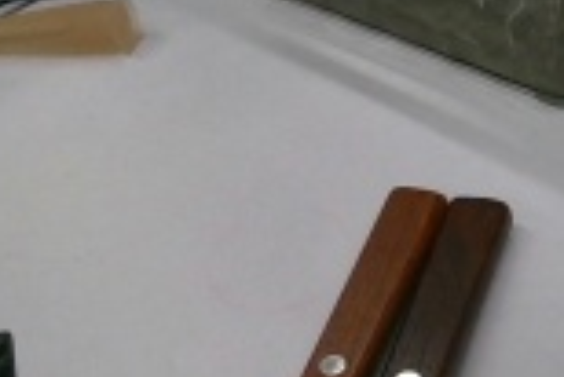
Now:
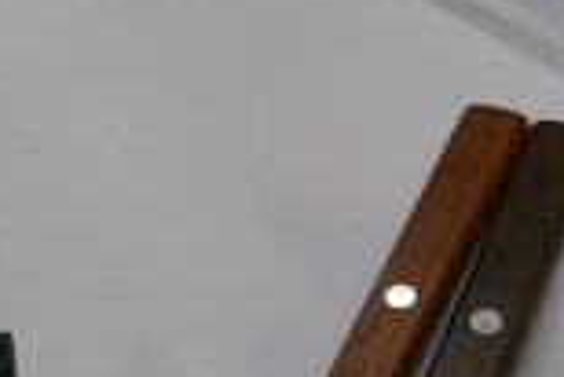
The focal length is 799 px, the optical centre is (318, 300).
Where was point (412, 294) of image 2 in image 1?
[342, 363]
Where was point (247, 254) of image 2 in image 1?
[201, 336]
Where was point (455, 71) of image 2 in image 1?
[386, 156]
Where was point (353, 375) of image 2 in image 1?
out of view
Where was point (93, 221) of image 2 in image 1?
[63, 316]
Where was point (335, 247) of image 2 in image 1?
[279, 324]
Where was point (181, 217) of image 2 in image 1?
[141, 307]
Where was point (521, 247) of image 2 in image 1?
[440, 312]
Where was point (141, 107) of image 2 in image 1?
[105, 210]
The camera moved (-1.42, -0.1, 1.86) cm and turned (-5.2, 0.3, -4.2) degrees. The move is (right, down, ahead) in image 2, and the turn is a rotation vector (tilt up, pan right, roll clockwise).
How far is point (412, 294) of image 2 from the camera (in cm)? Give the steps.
In image 1: (342, 363)
Lens distortion: small
Without the rotation = (342, 363) rotated by (5.2, -0.3, 4.2) degrees = (336, 292)
Shift in x = 336 - 412 = -76 px
Pixels from centre = 336 - 318 = 18 px
Depth = (focal length * move right - pixels from centre * move ahead) / shift = (799 * (-1.42) - 18 * 1.86) / (-76) = (-1134.58 - 33.48) / (-76) = -1168.06 / (-76) = 15.4 cm
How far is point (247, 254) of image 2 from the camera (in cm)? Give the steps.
In image 1: (201, 336)
Lens distortion: small
Without the rotation = (201, 336) rotated by (5.2, -0.3, 4.2) degrees = (197, 255)
Shift in x = 197 - 247 = -50 px
Pixels from centre = 197 - 318 = -121 px
Depth = (focal length * move right - pixels from centre * move ahead) / shift = (799 * (-1.42) - (-121) * 1.86) / (-50) = (-1134.58 - (-225.06)) / (-50) = -909.52 / (-50) = 18.2 cm
